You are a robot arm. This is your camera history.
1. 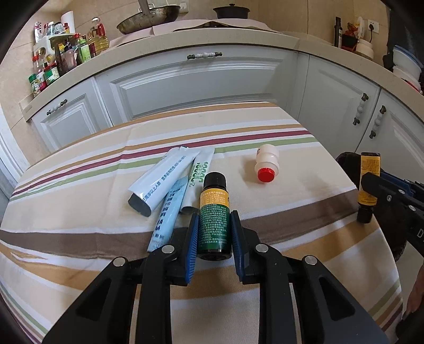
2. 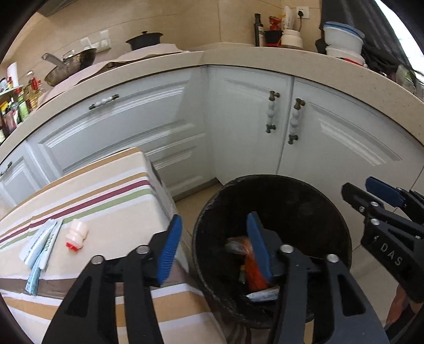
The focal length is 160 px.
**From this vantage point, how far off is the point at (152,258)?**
6.9 centimetres.

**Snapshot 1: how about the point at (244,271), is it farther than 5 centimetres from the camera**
Yes.

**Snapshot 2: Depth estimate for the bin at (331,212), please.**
24.8 centimetres.

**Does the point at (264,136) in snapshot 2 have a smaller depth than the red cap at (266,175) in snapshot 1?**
No.

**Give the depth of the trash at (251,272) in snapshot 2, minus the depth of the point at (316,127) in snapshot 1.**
-26.9 centimetres.

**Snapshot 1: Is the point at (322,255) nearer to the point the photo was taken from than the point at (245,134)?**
Yes.

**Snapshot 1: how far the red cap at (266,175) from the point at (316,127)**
59.9 centimetres.

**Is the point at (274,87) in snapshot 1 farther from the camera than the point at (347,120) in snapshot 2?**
Yes.

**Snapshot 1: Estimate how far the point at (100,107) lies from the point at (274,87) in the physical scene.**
71.1 centimetres.

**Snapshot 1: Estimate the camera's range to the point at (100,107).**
45.1 centimetres.

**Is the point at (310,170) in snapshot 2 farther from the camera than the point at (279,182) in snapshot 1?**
Yes.

